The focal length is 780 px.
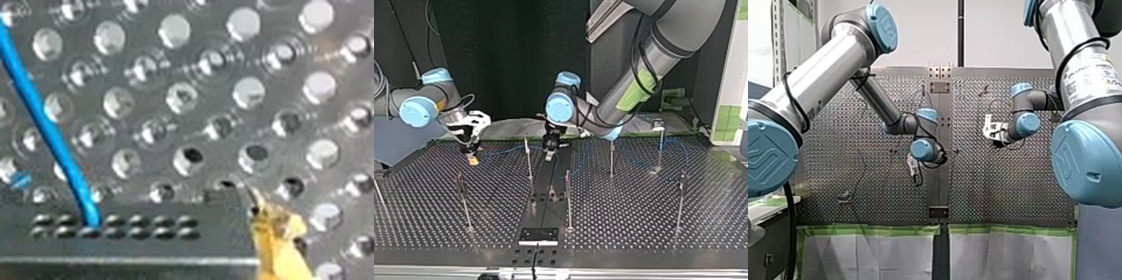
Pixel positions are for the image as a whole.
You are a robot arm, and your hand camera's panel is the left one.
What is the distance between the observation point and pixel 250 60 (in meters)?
0.23

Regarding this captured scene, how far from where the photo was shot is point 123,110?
9.49 inches

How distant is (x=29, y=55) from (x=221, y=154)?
0.219ft

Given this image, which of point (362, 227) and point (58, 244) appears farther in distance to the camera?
point (362, 227)

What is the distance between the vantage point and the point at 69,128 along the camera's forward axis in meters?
0.25

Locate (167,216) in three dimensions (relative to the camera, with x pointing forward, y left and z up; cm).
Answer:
(12.6, 0.3, -1.2)

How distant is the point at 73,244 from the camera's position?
0.12 metres

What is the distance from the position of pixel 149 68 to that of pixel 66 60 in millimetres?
26

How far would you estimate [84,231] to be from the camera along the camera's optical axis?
0.399 feet

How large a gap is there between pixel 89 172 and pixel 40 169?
1.7cm

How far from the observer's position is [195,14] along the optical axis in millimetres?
228

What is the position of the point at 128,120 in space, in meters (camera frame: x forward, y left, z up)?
(0.241, 0.018, 0.006)

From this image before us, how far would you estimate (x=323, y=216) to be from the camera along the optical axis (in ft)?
0.79

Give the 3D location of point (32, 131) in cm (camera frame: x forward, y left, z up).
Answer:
(24.8, 5.0, 0.3)

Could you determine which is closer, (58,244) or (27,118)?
(58,244)

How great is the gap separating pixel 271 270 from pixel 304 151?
114 millimetres

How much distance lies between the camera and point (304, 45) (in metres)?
0.23

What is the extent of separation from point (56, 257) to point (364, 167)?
0.453 ft

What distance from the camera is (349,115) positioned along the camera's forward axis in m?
0.23

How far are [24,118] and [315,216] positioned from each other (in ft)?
0.32
